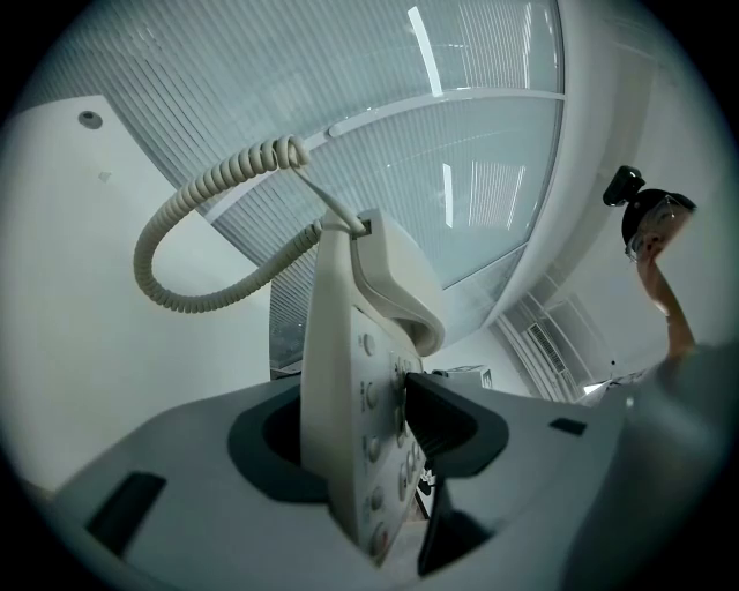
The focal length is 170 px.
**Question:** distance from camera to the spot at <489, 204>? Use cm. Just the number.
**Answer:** 68.8

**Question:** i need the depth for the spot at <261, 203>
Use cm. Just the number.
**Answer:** 42.6

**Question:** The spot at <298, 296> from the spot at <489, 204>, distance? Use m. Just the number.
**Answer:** 1.000

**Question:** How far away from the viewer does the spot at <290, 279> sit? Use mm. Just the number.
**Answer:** 679

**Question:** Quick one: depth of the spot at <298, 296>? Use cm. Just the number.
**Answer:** 76.2

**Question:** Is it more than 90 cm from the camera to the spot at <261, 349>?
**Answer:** no

